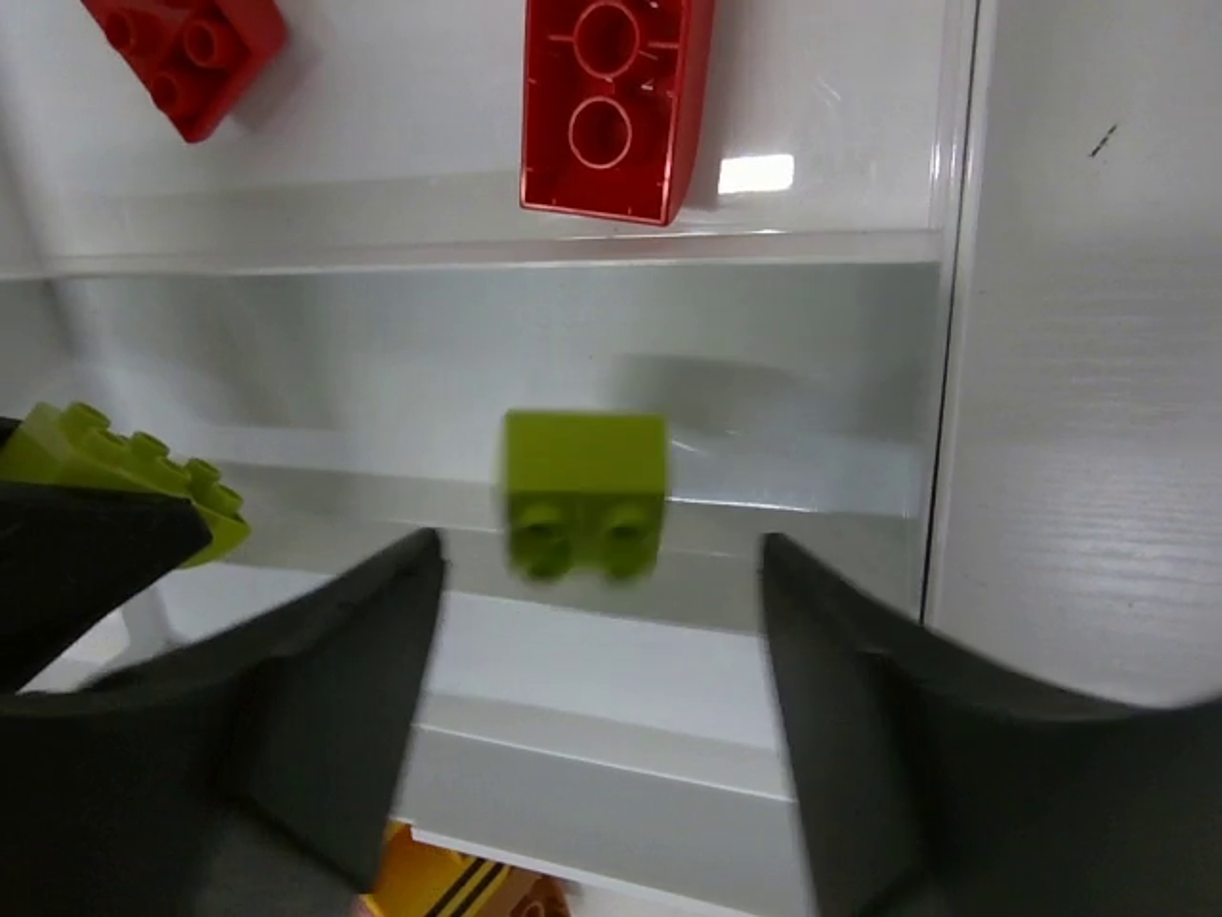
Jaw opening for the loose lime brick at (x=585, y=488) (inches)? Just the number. 1.1
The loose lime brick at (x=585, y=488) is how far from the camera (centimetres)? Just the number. 13.7
